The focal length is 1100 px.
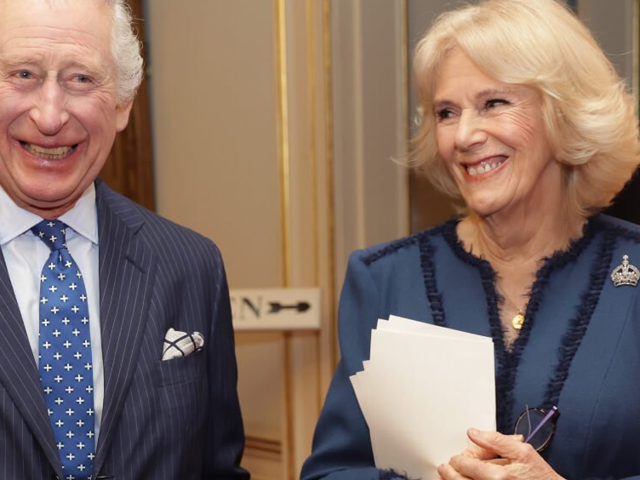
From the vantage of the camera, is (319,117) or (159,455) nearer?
(159,455)

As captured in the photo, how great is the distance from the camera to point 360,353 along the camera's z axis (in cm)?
191

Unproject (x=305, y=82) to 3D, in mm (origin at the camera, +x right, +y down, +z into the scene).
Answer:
(-47, -485, 3407)

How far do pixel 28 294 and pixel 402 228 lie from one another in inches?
76.9

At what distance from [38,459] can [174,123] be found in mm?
2379

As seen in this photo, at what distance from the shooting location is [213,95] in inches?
145

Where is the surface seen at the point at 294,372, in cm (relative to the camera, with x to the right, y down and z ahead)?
(-8, 42, 345)

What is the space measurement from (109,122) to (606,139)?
0.84 m

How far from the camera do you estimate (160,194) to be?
3918 mm

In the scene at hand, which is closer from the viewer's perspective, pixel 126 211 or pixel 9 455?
pixel 9 455

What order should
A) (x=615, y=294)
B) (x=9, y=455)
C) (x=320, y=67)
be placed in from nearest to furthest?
(x=9, y=455) → (x=615, y=294) → (x=320, y=67)

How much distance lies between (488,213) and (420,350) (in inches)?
11.9

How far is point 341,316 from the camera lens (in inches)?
77.7

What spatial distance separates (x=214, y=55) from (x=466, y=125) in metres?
1.93

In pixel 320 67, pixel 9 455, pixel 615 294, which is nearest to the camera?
pixel 9 455

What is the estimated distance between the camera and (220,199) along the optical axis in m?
3.69

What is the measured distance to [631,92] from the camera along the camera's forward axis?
3.80 m

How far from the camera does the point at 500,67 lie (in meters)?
1.86

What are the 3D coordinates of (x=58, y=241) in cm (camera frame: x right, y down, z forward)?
(-42, 0, 173)

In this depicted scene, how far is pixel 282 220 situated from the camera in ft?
11.4

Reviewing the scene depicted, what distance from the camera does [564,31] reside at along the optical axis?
1.89 metres

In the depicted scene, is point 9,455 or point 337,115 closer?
point 9,455

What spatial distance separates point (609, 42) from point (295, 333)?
57.6 inches
